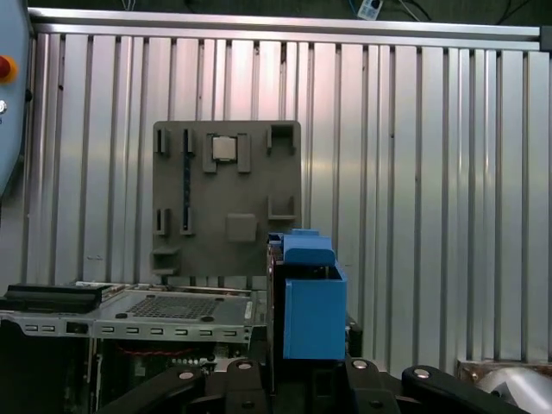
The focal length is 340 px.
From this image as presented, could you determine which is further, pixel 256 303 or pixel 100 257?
pixel 100 257

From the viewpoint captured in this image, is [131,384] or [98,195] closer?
[131,384]

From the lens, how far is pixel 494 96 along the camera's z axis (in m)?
0.503

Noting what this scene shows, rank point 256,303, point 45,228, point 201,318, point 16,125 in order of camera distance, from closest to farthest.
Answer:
1. point 201,318
2. point 256,303
3. point 16,125
4. point 45,228

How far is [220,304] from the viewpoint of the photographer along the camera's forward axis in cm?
38.8

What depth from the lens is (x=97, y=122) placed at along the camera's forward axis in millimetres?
487

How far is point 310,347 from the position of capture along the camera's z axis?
11.1cm

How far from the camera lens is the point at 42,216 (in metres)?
0.481

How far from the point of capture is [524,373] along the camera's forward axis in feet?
1.531

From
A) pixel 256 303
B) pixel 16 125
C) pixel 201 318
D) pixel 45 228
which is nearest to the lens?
pixel 201 318

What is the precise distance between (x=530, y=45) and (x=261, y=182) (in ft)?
1.480

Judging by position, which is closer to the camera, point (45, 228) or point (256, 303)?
point (256, 303)

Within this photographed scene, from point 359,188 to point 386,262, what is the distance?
0.372 feet

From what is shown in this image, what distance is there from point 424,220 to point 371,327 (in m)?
0.172

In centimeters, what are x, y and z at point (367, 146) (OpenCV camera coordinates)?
(13.6, -9.4, 49.6)

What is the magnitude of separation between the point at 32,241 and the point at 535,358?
0.741 m

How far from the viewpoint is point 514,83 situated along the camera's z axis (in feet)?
1.653

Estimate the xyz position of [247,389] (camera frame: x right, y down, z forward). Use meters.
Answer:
(-0.007, 0.050, 0.095)

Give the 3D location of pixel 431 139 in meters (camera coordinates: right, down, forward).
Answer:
(0.231, -0.105, 0.498)

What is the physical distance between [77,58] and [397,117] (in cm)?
47.3

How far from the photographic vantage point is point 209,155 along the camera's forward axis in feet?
1.546

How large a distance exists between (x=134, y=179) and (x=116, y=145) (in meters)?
0.056

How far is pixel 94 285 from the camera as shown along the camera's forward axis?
45.9 centimetres
